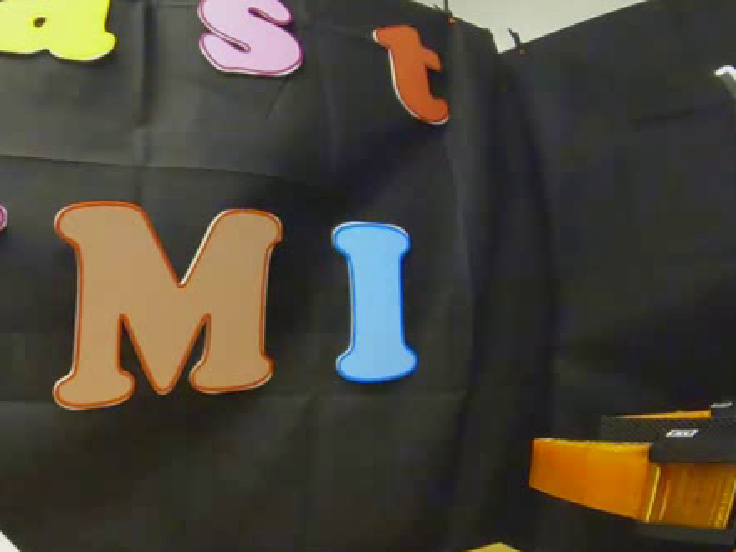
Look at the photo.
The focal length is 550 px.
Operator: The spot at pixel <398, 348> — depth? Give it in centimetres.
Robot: 85.3 cm
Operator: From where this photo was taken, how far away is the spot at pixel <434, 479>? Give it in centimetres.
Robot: 83.7 cm
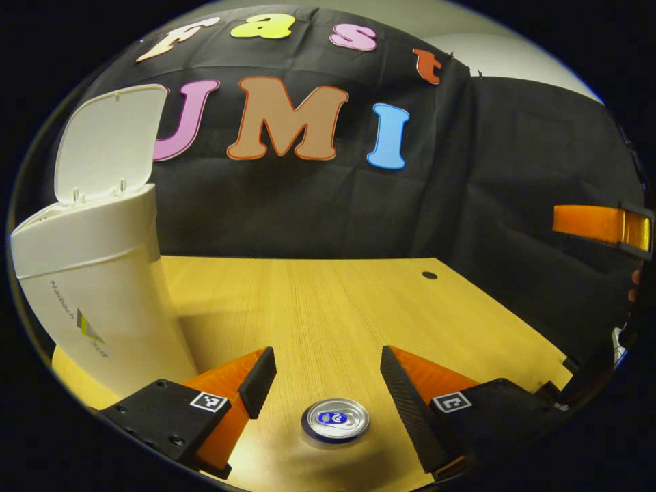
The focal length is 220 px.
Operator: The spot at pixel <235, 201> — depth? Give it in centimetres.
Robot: 58.7 cm
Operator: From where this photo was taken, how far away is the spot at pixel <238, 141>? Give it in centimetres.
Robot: 49.5 cm
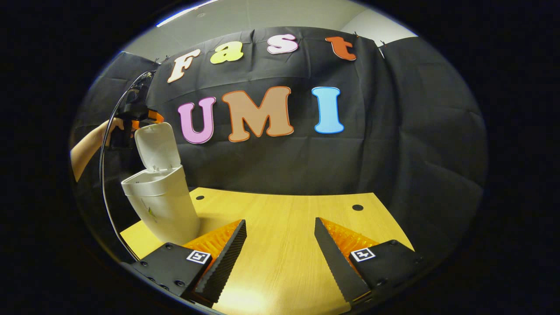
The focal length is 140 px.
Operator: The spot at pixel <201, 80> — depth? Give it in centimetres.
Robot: 67.2 cm
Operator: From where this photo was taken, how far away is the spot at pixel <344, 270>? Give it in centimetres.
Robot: 6.2 cm
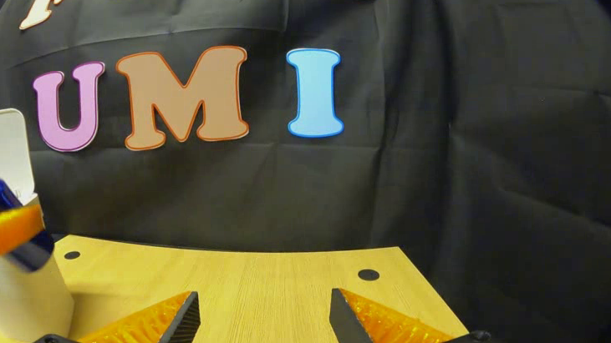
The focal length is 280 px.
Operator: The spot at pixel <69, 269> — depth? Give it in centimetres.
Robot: 46.7 cm
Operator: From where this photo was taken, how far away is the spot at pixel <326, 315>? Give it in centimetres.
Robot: 45.3 cm
